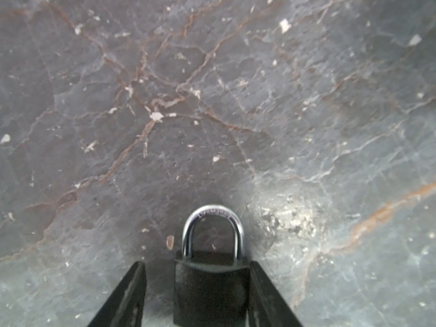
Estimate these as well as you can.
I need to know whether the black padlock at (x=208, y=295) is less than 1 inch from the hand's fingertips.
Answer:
Yes.
